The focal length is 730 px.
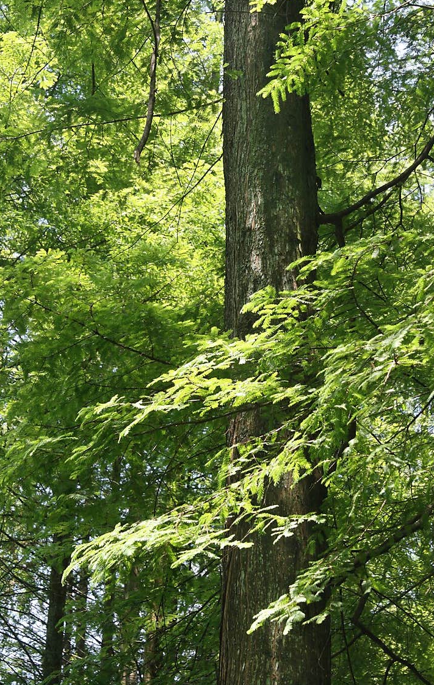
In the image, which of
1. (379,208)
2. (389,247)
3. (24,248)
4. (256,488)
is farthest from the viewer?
(24,248)

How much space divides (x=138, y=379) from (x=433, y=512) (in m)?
2.15

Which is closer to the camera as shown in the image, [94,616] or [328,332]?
[328,332]

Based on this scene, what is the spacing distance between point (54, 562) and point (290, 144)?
14.4 feet

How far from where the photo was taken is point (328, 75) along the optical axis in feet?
14.2

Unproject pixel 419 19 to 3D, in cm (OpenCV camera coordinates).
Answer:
(145, -233, 522)

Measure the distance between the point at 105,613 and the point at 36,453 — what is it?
255cm

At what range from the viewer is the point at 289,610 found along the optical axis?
2.69 metres

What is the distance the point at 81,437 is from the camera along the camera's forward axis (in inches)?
172

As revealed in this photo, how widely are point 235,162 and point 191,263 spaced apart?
1930 mm

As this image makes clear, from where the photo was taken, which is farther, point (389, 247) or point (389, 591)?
point (389, 591)

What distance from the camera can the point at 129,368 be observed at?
4984 millimetres

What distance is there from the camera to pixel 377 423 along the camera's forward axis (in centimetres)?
474

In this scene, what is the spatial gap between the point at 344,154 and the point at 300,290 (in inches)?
142

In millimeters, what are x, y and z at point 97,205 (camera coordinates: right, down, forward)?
(-1311, -1514, 8034)

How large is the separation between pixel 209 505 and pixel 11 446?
5.75ft

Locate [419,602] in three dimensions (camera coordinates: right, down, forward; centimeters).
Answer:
(168, 216, 615)

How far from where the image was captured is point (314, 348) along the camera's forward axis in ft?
11.6

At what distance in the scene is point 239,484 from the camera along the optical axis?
10.9 feet

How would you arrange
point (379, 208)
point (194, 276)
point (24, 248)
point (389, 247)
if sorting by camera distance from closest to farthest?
point (389, 247) → point (379, 208) → point (194, 276) → point (24, 248)

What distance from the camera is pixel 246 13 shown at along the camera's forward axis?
4646 mm

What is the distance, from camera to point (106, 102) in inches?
265

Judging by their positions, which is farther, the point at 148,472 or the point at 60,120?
the point at 148,472
